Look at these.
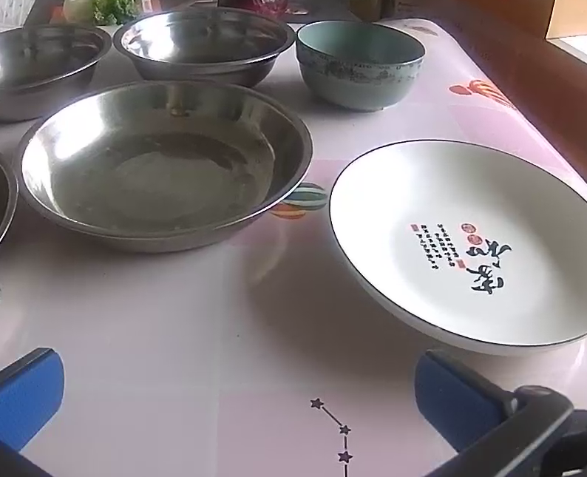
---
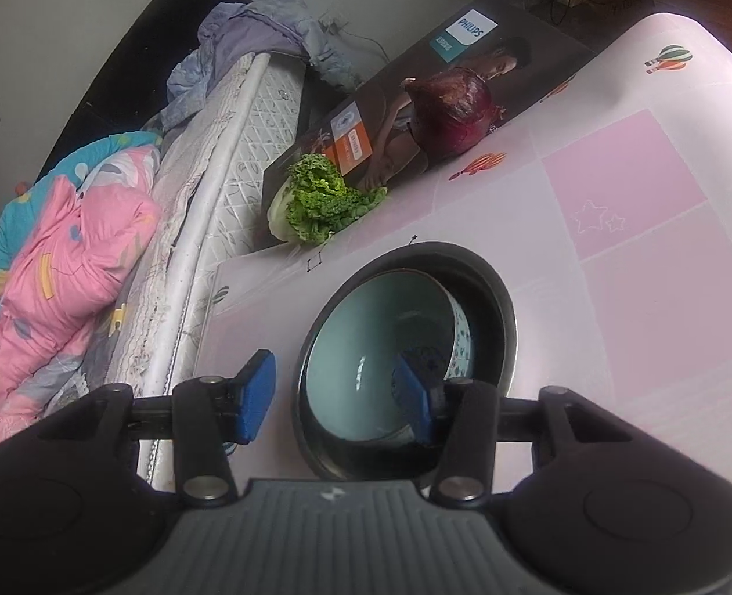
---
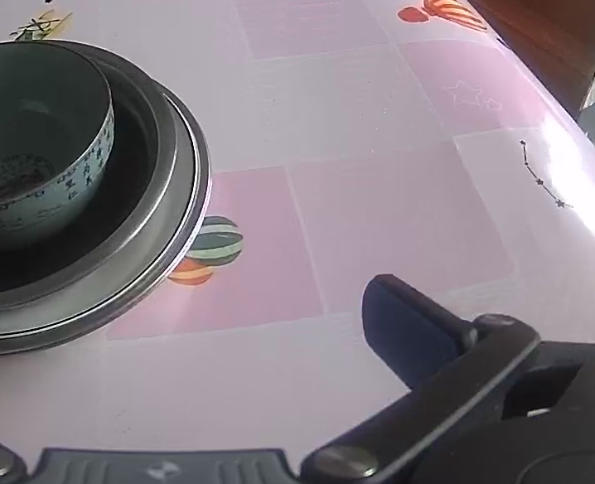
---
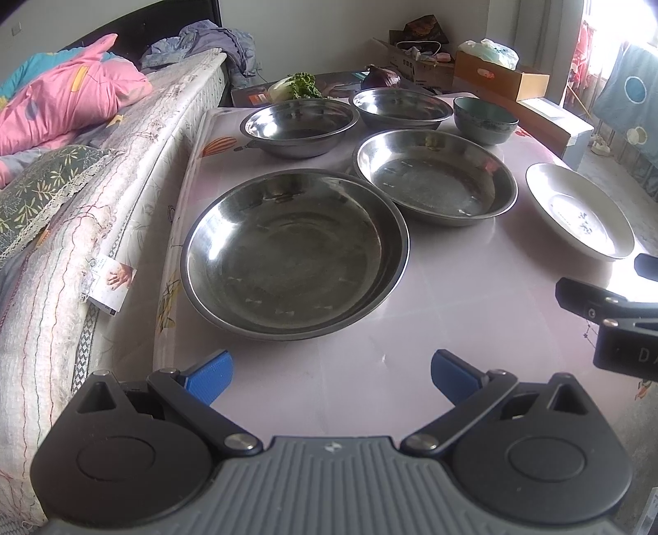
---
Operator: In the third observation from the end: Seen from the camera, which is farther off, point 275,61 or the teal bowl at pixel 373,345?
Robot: point 275,61
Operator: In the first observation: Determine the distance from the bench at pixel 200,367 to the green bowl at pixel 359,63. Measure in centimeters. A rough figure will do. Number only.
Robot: 27
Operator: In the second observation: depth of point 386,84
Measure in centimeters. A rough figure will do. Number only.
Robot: 64
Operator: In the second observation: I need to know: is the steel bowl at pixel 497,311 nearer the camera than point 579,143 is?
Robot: yes
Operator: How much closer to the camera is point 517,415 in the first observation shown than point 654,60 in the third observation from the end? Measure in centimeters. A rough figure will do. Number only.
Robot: 19
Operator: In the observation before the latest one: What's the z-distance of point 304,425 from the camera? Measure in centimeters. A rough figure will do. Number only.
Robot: 25
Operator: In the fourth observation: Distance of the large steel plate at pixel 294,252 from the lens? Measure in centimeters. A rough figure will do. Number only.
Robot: 29
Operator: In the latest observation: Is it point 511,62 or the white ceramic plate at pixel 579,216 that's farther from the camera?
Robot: point 511,62
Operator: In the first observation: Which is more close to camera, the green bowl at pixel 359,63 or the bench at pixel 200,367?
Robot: bench
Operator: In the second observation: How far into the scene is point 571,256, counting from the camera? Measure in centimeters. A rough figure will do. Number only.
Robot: 26
